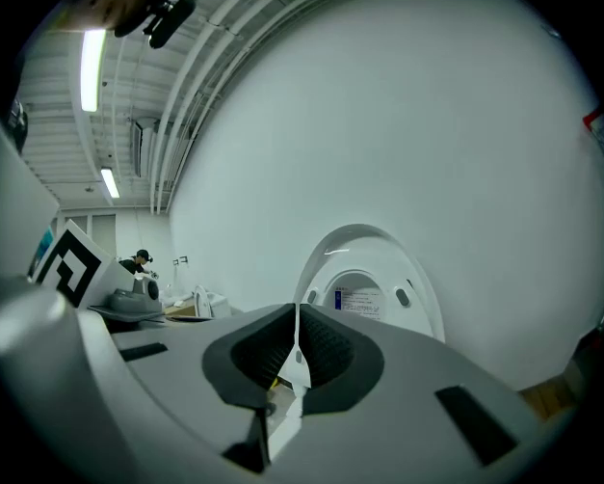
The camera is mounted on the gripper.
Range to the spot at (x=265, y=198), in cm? 66.8
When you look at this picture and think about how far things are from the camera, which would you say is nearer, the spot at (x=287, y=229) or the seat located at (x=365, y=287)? seat located at (x=365, y=287)
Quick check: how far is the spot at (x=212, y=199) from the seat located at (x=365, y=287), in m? 1.246
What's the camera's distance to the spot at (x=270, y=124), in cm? 62.6
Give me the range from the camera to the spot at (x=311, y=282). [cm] 47.0
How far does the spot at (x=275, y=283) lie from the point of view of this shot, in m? 0.677
